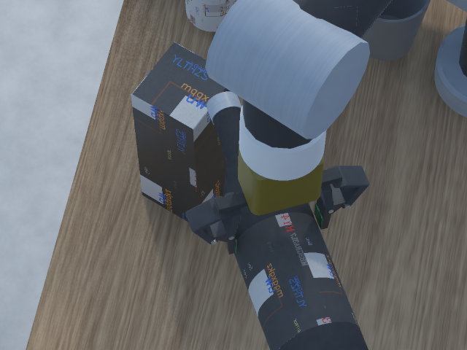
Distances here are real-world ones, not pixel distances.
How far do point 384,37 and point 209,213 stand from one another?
0.451 m

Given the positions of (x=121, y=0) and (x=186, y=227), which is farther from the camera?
(x=121, y=0)

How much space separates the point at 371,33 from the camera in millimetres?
1834

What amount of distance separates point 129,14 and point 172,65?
0.916ft

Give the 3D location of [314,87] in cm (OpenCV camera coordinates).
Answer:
(5.7, -6.3, 126.2)

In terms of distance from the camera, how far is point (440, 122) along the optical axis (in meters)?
1.844

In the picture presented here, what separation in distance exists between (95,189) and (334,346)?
459 millimetres

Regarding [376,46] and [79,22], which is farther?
[79,22]

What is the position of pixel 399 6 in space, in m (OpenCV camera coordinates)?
(0.177, -0.180, 1.890)

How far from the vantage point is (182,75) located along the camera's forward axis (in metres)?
1.646

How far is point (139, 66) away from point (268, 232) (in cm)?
44.6

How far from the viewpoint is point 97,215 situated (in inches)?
70.65

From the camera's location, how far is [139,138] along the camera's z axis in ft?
5.582

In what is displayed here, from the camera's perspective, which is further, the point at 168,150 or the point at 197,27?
the point at 197,27

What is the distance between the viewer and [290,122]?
1288mm

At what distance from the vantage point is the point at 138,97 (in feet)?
5.363

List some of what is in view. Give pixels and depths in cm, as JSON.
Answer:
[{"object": "box", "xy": [178, 133], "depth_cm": 164.0}]

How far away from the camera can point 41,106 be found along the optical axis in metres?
2.699
